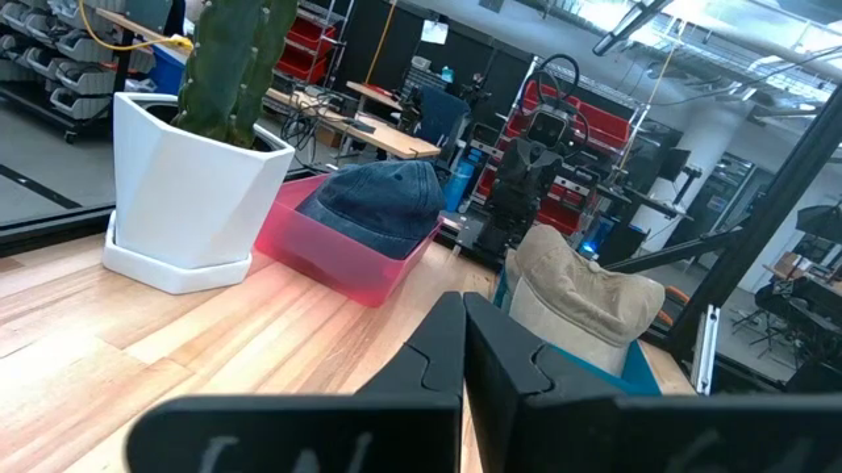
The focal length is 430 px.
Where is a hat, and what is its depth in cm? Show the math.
Location: (378, 201)
Endpoints: (336, 173), (436, 223)
Size in the image = √((436 - 336)² + (223 - 173)²) = 112 px
Physical size ≈ 14.6 cm
Depth = focal length · physical size / size in the image = 430 · 14.6 / 112 = 56.1 cm
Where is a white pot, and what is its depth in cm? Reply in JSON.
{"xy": [198, 184], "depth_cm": 34.2}
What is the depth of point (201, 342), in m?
0.337
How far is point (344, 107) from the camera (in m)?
2.325
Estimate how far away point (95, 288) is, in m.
0.343
